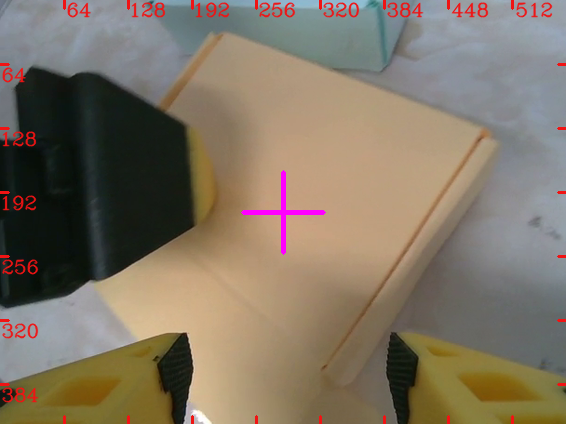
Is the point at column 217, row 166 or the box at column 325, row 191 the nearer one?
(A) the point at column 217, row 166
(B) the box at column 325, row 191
(B) the box at column 325, row 191
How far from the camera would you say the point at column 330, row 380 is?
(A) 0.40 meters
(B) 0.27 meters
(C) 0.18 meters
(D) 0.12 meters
(D) 0.12 meters
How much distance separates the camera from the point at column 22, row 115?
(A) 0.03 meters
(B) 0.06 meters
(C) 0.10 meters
(C) 0.10 meters
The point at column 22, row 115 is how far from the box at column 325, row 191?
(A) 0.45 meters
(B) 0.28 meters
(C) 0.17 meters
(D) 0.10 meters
(D) 0.10 meters
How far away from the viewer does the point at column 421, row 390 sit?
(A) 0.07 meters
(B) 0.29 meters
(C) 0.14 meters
(A) 0.07 meters
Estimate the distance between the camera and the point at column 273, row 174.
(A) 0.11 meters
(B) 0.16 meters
(B) 0.16 meters
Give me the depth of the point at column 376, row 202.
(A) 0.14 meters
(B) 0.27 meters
(A) 0.14 meters
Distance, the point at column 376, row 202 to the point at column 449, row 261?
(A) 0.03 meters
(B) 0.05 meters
(B) 0.05 meters
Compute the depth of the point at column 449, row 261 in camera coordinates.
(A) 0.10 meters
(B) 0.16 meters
(B) 0.16 meters
